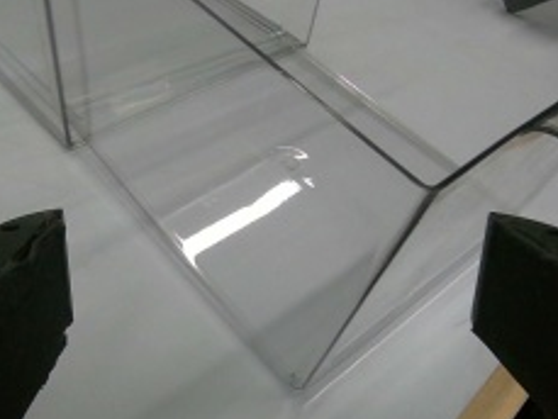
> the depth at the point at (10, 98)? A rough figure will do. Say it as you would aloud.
Twenty-four centimetres
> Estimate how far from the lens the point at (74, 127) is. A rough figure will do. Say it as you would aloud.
Twenty-two centimetres
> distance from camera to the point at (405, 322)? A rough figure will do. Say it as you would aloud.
Twenty centimetres
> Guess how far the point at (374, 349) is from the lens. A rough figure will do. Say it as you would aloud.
Nineteen centimetres
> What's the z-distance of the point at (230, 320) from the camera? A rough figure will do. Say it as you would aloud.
Eighteen centimetres
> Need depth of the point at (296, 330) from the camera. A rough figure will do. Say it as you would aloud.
Eighteen centimetres
